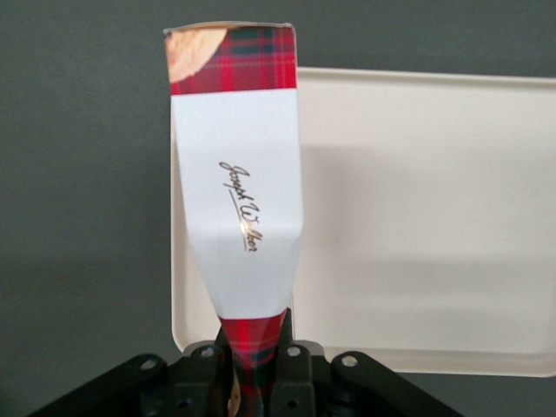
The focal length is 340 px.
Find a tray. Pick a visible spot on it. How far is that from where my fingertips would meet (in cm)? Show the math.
Where the fingertips would meet: pixel (255, 321), depth ≈ 16.3 cm
Tray: pixel (427, 269), depth ≈ 32.0 cm
Ahead = object depth − fingertip depth = 32.0 − 16.3 = 15.7 cm
Right of the fingertips ≈ 15.2 cm
Down from the fingertips ≈ 0.2 cm
Total distance = √(ahead² + right² + down²) = √(15.7² + 15.2² + 0.2²) = 21.9 cm
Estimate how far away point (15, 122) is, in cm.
30.5
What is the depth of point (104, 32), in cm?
29.4
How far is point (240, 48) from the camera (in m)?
0.098
